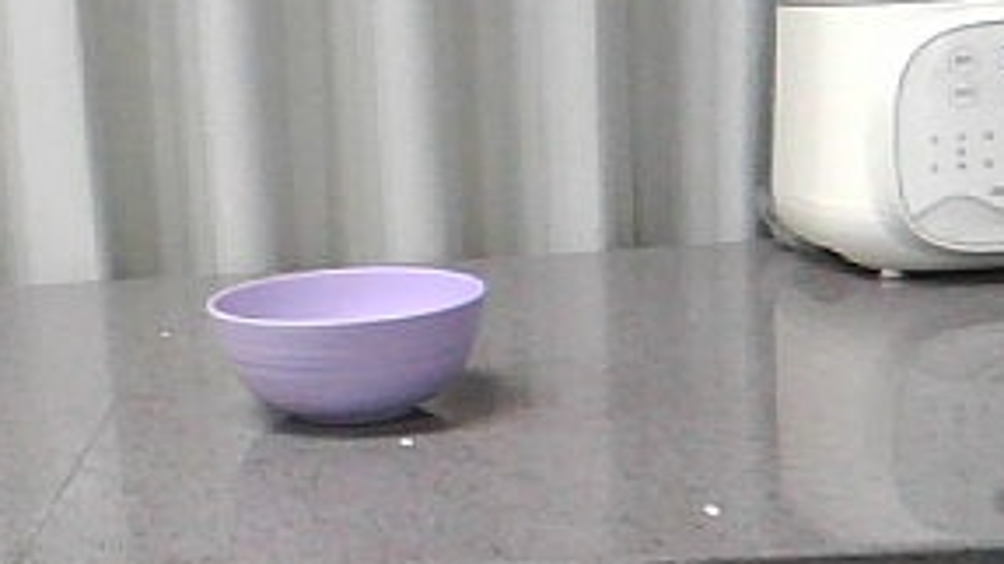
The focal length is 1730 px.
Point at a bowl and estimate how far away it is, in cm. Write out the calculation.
Position in the image: (344, 348)
Edge pixels: (222, 345), (470, 345)
Apparent size = 470 - 222 = 248 px
Real size ≈ 11.4 cm
Distance = focal length × real size / apparent size = 1730 × 11.4 / 248 = 79.5 cm
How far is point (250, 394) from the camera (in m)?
0.89
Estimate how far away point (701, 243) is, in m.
1.22
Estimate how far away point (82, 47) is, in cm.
123.2
